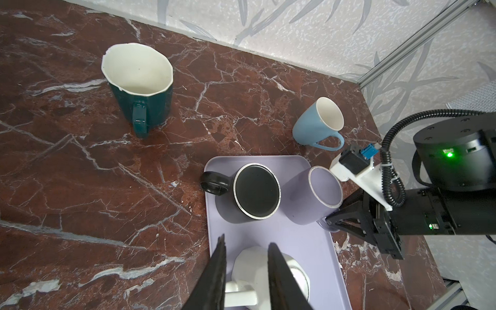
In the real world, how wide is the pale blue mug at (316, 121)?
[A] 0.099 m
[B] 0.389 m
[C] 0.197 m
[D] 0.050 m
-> A
